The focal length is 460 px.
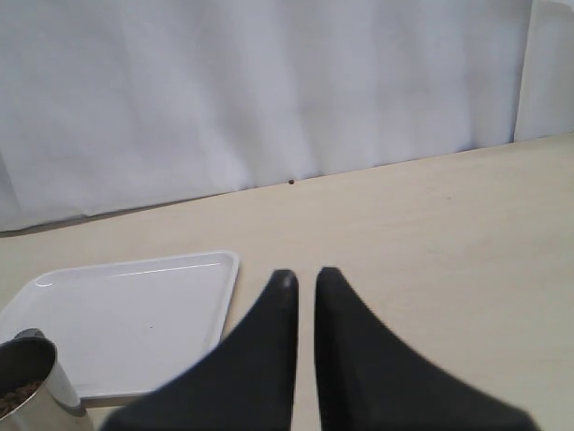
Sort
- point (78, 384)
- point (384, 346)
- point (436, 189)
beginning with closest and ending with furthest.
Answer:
point (384, 346) → point (78, 384) → point (436, 189)

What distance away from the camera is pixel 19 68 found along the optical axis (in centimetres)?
58.4

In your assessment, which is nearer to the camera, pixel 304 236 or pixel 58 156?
pixel 304 236

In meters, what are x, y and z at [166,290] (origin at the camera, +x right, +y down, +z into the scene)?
(-0.131, 0.082, 0.509)

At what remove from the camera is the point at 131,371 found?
41.4 centimetres

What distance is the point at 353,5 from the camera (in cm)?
56.7

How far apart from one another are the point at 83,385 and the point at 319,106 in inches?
17.07

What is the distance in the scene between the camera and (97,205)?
2.282 feet

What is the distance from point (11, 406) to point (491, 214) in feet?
1.612

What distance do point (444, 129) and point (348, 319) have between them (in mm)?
633

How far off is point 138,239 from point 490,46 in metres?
0.534

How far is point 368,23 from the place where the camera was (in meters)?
0.580

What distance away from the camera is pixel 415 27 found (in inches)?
23.09

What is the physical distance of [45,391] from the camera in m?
0.312

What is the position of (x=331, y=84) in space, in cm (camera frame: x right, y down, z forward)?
(6.1, -17.7, 62.0)

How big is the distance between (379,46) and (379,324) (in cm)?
57.2

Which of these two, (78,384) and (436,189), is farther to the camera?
(436,189)

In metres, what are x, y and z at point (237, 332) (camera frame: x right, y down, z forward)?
(-0.009, 0.021, 0.085)

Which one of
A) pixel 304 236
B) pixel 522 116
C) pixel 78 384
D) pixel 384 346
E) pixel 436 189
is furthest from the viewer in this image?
pixel 522 116

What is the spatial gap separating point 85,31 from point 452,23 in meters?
0.462

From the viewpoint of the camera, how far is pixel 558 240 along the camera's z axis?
46.9 cm

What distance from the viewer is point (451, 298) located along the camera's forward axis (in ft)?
1.391
